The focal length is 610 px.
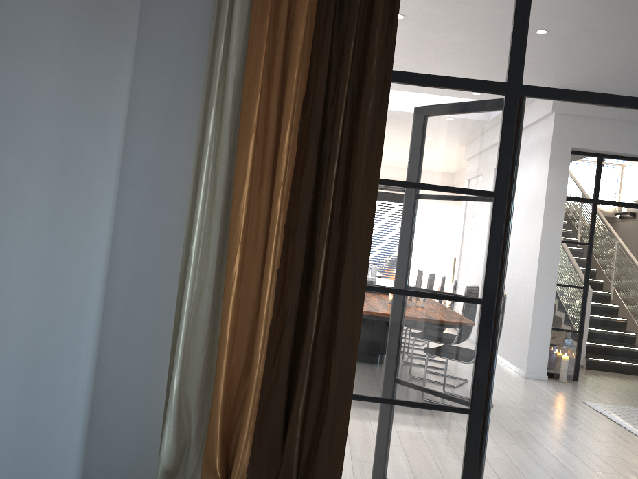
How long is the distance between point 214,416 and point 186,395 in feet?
0.60

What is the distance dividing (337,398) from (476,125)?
1.44 metres

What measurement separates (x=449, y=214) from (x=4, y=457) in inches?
81.6

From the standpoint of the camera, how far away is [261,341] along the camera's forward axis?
2554 mm

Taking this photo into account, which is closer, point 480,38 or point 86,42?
point 86,42

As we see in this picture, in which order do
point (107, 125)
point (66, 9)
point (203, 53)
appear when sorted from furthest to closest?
point (203, 53) → point (107, 125) → point (66, 9)

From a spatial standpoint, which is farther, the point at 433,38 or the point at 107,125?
the point at 433,38

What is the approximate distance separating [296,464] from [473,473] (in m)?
0.92

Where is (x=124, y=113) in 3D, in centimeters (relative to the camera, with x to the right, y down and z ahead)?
(-86, -56, 268)

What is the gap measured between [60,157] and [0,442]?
37.4 inches

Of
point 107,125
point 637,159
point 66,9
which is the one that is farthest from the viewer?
point 637,159

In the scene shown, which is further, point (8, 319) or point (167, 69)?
point (167, 69)

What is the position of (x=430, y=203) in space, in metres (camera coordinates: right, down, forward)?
(0.53, -0.17, 2.92)

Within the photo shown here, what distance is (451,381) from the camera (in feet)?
9.58

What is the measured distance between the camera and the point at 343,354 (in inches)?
98.6

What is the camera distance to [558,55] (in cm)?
292

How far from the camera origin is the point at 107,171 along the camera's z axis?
256 cm

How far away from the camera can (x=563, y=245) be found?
727 centimetres

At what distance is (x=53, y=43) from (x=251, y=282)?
1207 millimetres

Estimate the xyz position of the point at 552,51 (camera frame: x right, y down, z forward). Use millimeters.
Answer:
(1116, -897, 2920)

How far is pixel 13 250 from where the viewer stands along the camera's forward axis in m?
1.85

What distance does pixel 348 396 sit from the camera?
248 cm

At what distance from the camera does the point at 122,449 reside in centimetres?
271
